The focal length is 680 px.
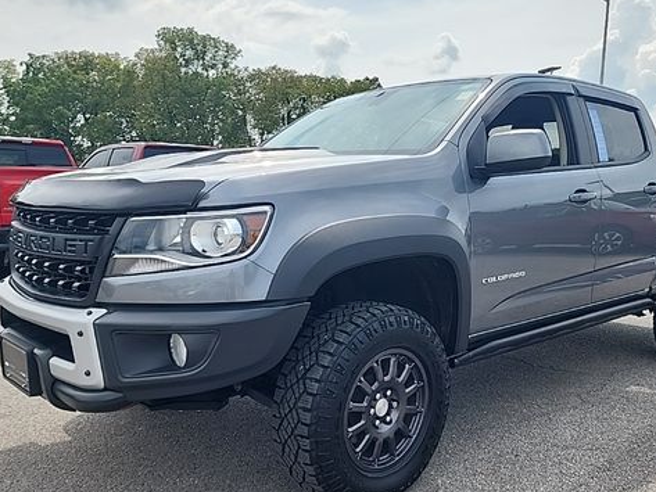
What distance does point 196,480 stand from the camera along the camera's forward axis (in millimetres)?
3042

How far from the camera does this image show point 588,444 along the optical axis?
3350 millimetres

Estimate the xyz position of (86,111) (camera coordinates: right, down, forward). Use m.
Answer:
(-19.38, -10.79, 56.52)

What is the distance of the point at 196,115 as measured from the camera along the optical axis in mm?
55402

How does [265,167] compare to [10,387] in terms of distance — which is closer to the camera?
[265,167]

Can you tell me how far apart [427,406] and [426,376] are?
13 centimetres

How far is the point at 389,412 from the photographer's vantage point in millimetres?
2810

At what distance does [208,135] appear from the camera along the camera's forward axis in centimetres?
5601

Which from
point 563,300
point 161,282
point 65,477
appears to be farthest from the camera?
point 563,300

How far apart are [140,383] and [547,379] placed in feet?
9.97

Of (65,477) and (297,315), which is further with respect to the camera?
(65,477)

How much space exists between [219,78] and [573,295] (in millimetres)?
57036

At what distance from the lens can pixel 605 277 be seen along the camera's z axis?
4055 millimetres

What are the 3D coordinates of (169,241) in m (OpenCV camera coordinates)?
(-0.56, -0.01, 2.44)

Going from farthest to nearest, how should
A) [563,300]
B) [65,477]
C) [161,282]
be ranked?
1. [563,300]
2. [65,477]
3. [161,282]

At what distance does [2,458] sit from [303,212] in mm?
2036

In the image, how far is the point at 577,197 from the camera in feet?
12.1

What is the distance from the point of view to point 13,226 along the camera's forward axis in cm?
320

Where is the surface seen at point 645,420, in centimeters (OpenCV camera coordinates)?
(178, 98, 367)

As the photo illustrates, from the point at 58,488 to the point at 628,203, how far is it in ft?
11.6

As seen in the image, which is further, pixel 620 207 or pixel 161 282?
pixel 620 207

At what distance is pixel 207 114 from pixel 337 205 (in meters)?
54.7

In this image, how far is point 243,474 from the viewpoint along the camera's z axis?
3.08 m
